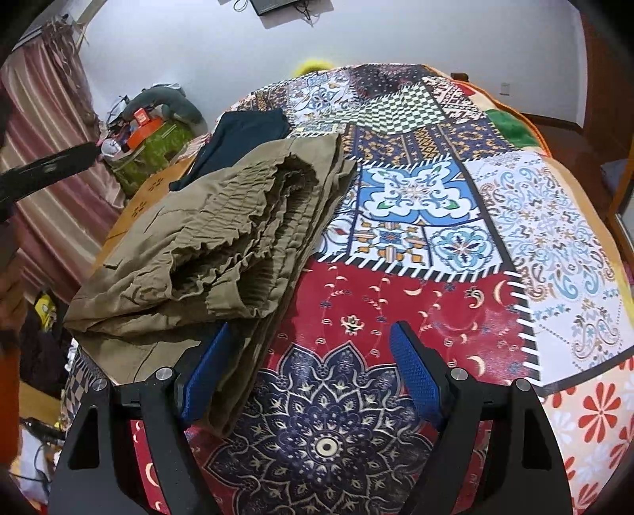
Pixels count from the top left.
- At which pixel can you see a quilt, and how far away, in millimetres?
- [436, 222], 216 mm
- Please tell me the depth of the spot at pixel [148, 141] as seen from the camera. [millimetres]
- 1155 mm
